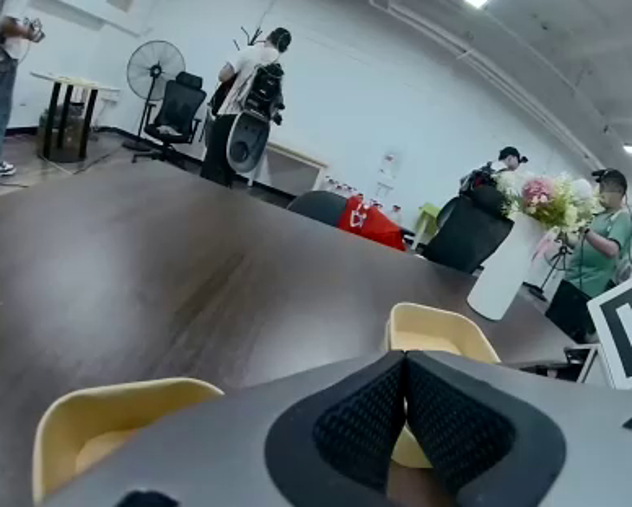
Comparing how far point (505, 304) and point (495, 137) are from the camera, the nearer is point (505, 304).
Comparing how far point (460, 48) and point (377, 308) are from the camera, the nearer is point (377, 308).
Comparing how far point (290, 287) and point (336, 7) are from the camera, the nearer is point (290, 287).
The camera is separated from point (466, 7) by 1.74 metres.
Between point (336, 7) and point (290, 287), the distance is 3.77 metres.
